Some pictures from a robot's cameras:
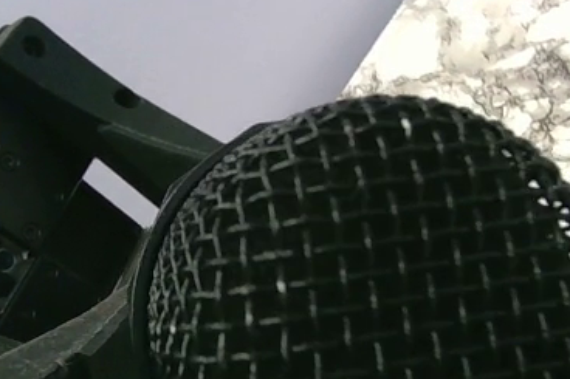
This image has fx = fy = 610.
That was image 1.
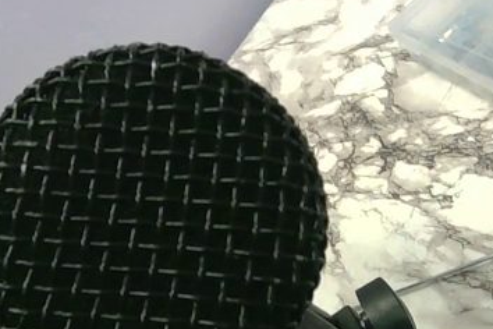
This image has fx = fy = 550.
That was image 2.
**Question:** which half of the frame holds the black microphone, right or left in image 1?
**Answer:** right

